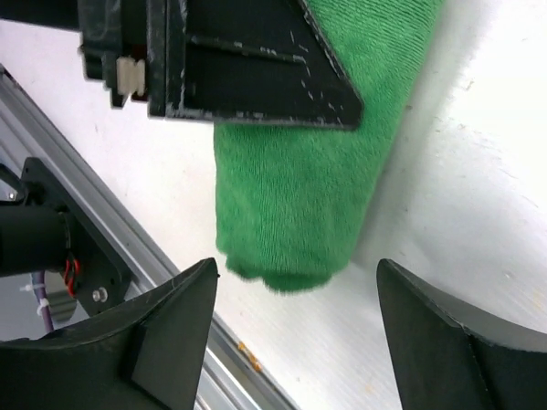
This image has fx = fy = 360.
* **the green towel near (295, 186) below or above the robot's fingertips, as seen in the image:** above
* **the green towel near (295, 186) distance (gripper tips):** 0.034m
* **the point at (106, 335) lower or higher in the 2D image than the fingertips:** lower
